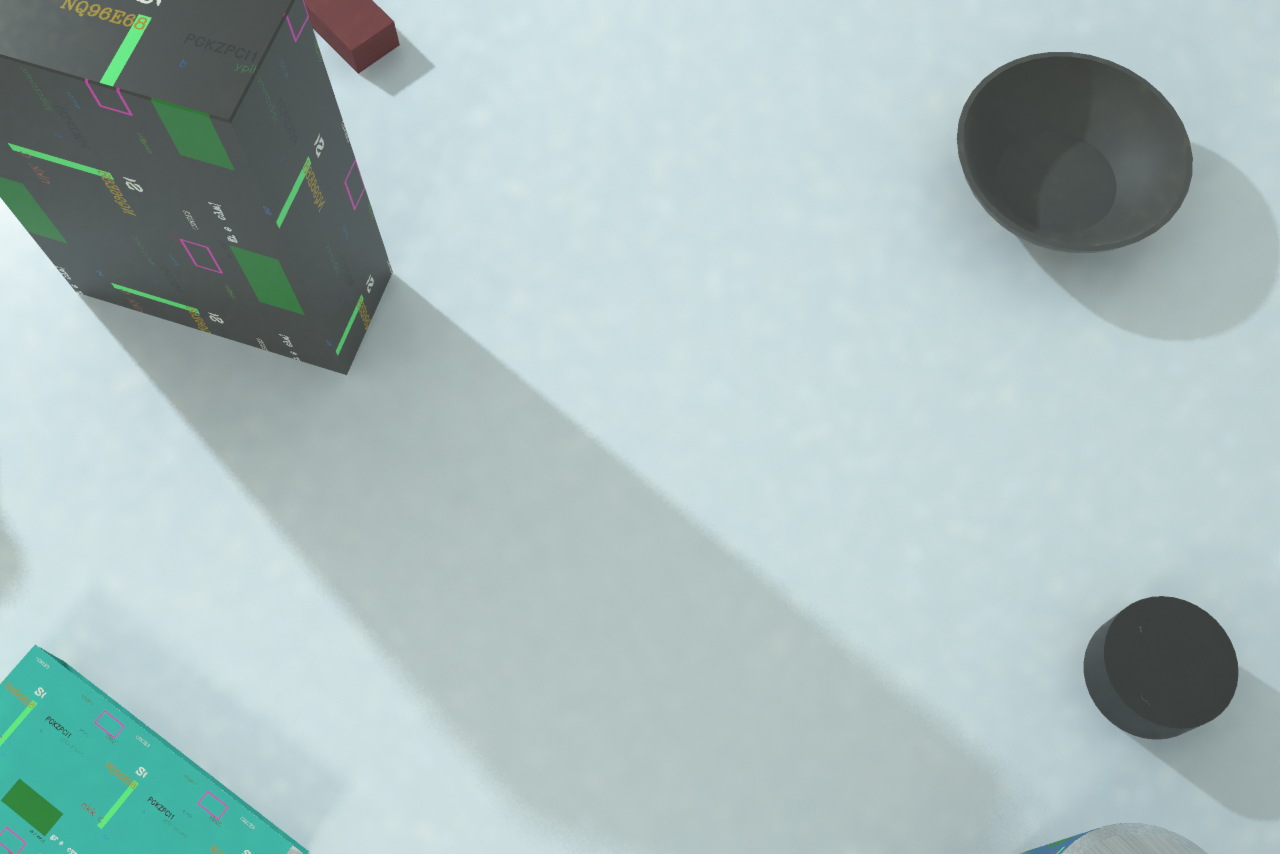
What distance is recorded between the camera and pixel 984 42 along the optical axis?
2.417ft

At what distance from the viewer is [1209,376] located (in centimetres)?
66.2

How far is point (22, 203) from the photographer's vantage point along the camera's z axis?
0.589m

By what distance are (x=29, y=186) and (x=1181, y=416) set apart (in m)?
0.534

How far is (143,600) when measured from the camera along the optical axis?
0.615 meters

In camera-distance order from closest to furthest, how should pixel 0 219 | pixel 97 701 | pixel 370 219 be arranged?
pixel 97 701 → pixel 370 219 → pixel 0 219

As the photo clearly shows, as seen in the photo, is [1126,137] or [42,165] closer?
[42,165]

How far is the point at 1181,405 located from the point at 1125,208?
0.351 feet

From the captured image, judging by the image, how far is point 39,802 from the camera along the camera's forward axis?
55.0 centimetres

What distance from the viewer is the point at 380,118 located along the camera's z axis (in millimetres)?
714

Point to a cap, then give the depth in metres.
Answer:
[1161,668], 0.579 metres

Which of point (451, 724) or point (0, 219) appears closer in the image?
point (451, 724)

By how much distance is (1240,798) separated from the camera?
0.586m

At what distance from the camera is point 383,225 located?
69.0 cm

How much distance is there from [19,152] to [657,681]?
0.345 metres

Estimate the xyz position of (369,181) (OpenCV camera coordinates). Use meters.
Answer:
(-0.140, -0.127, 0.700)

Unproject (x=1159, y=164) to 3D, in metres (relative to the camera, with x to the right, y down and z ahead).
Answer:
(0.263, -0.133, 0.686)

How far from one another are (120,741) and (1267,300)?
0.576 m
